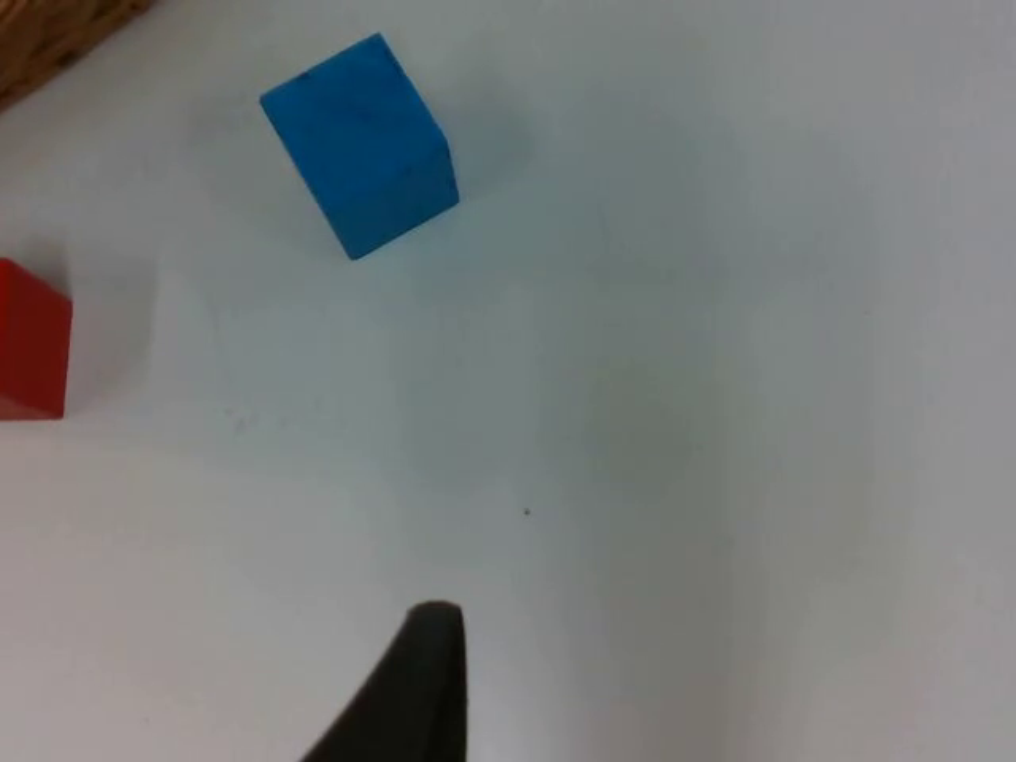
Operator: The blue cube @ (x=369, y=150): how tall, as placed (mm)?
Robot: 49
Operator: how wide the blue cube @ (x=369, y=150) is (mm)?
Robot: 49
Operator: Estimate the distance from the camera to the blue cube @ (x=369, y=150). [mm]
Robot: 338
